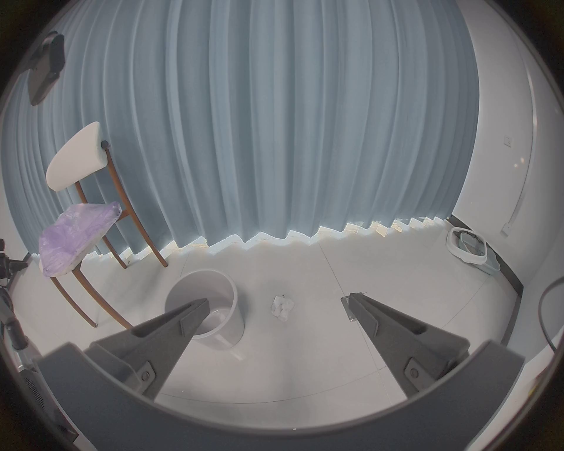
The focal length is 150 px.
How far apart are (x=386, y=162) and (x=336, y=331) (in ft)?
2.743

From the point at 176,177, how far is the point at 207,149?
0.734ft

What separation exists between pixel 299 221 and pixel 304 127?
488 mm

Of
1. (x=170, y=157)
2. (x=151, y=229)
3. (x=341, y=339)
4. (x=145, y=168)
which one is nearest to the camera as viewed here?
(x=341, y=339)

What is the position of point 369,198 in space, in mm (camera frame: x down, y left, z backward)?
(-161, -516, -818)

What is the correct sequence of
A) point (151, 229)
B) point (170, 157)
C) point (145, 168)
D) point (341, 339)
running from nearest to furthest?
point (341, 339) → point (145, 168) → point (170, 157) → point (151, 229)

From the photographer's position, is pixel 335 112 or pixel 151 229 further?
pixel 151 229

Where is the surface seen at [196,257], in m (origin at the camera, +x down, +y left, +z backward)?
(0.182, 0.492, -0.802)

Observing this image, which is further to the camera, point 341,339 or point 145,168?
point 145,168

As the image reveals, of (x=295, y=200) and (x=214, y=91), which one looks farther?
(x=295, y=200)

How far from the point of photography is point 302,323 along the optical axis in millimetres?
520

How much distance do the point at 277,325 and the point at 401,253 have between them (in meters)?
0.829

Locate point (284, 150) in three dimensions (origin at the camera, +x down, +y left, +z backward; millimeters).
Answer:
(-316, -14, -601)

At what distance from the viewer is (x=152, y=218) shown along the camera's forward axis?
71.2 cm

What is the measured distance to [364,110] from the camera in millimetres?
533

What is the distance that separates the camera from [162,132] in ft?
1.661

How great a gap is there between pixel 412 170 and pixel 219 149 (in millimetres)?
1042

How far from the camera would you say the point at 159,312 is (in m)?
0.509

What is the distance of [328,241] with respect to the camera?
35.79 inches

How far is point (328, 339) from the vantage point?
1.519 feet

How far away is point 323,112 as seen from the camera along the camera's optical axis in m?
0.518

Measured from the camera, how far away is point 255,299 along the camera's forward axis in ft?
1.987

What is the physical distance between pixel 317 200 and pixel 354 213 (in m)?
0.297
